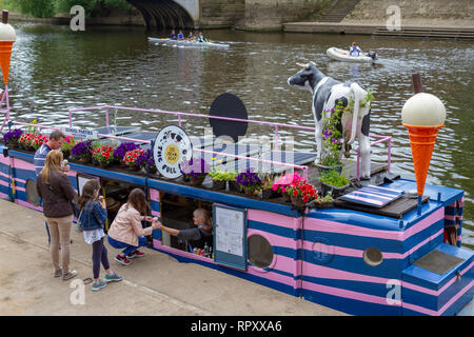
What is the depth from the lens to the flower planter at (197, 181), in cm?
957.0
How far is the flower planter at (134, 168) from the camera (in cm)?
1049.2
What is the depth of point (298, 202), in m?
8.227
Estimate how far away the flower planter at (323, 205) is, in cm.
848.4
